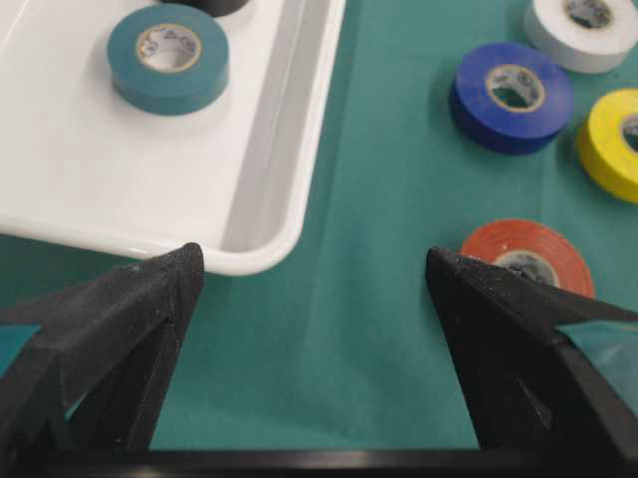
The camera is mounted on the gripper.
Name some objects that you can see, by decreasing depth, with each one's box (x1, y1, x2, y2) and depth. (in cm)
white tape roll: [524, 0, 638, 74], 41.5 cm
blue tape roll: [450, 43, 574, 154], 40.9 cm
blue tape roll: [108, 4, 229, 116], 39.0 cm
yellow tape roll: [577, 89, 638, 203], 37.9 cm
white plastic tray: [0, 0, 345, 275], 35.5 cm
red tape roll: [461, 220, 595, 299], 34.2 cm

